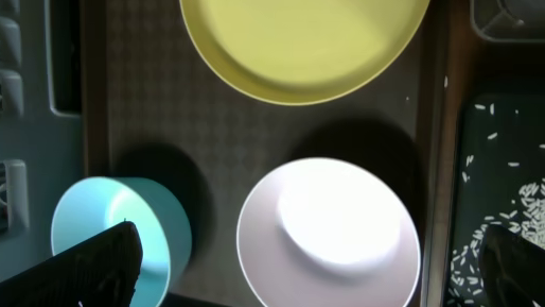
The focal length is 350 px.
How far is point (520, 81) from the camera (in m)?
0.220
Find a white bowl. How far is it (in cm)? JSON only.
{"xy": [328, 236], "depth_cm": 26.3}
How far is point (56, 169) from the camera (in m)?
0.299
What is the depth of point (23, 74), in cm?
27.1
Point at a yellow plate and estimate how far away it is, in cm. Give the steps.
Position in the image: (306, 12)
Endpoints: (185, 22), (420, 22)
Size in pixels = 420 - 185 = 235 px
Actual size: about 17.2 cm
Distance = focal length * actual size / size in pixels = 350 * 17.2 / 235 = 25.6 cm
